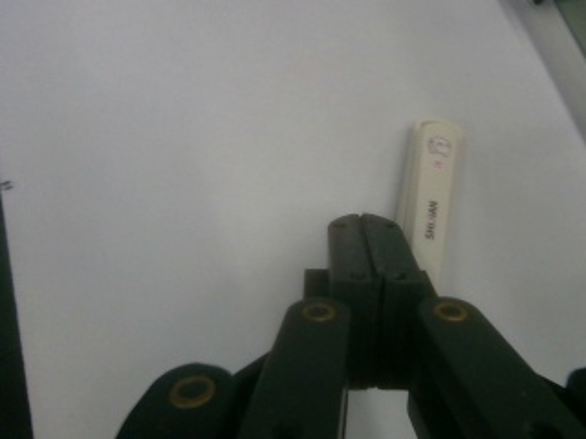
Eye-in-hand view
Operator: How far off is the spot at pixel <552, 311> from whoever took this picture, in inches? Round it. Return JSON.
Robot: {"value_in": 4}
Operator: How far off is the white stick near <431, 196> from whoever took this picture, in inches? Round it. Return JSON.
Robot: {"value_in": 5}
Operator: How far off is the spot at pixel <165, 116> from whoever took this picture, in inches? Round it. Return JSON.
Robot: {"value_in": 5}
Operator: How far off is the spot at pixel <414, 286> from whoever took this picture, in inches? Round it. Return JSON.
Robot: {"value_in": 3}
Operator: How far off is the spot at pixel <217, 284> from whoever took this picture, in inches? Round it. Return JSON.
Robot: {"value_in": 5}
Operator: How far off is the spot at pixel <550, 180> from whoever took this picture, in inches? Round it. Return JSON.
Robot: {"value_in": 5}
